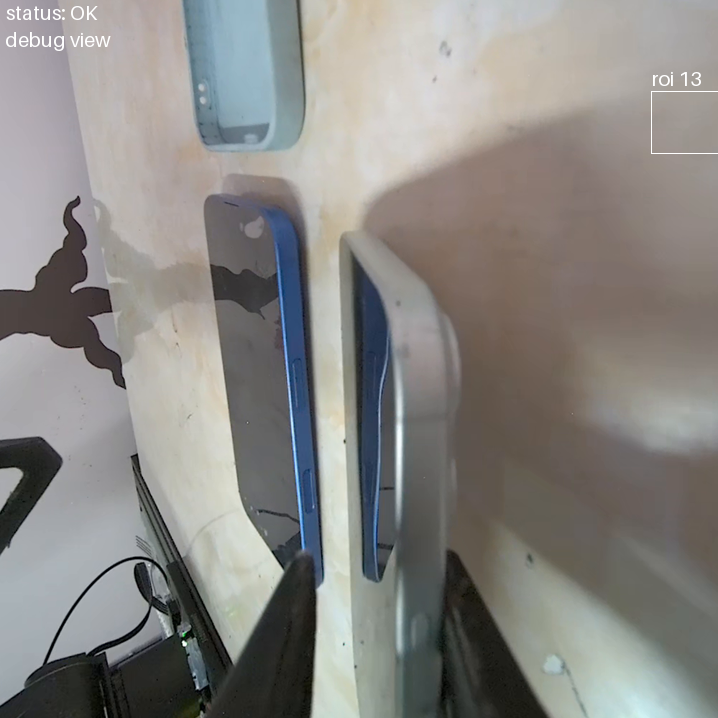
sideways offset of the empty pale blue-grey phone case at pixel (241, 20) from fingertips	0.04 m left
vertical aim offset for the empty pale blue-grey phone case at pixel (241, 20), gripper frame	0.09 m up
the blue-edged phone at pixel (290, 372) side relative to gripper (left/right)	Left
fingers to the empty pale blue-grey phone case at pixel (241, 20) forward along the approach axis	0.12 m
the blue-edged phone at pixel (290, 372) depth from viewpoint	0.16 m
